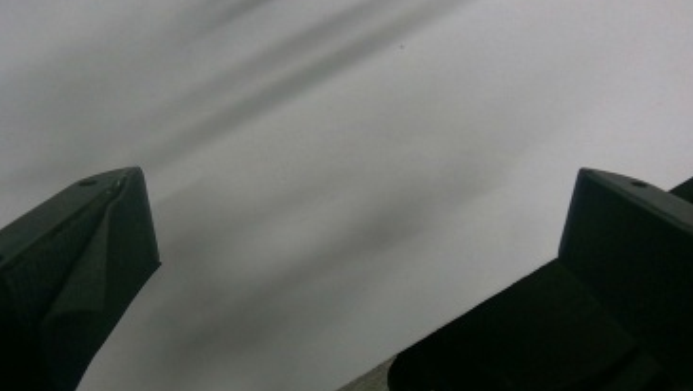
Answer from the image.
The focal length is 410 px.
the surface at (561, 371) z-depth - 22 cm
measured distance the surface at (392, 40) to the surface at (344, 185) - 4 cm
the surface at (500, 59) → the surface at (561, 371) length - 18 cm
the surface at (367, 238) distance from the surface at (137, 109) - 7 cm
